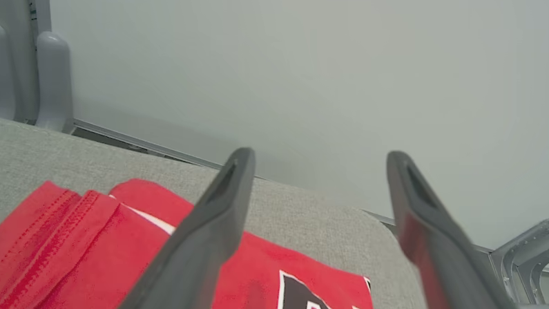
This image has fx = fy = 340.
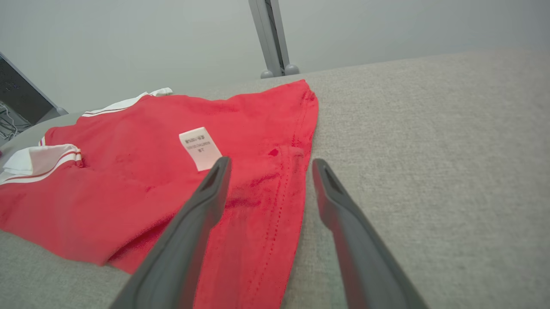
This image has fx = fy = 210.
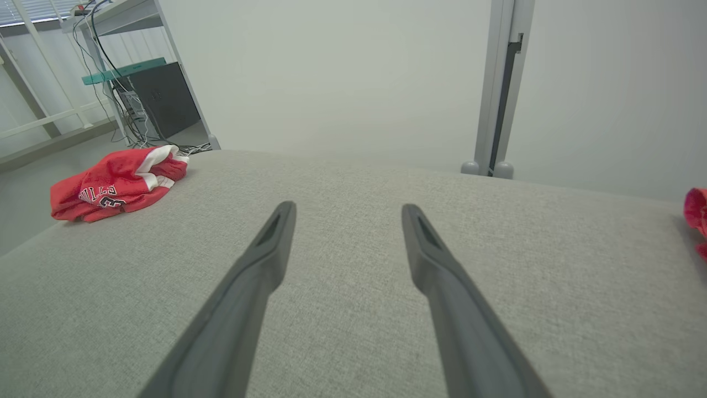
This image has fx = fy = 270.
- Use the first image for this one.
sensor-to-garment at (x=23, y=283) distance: 16.5cm
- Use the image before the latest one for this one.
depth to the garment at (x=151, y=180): 18.9cm
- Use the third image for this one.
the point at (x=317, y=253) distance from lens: 25.6cm
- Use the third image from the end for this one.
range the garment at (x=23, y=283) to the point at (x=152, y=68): 38.3cm
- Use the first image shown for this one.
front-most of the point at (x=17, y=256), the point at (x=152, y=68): The point at (x=17, y=256)
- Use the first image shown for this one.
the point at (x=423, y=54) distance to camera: 44.1cm
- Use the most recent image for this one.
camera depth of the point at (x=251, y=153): 54.6cm
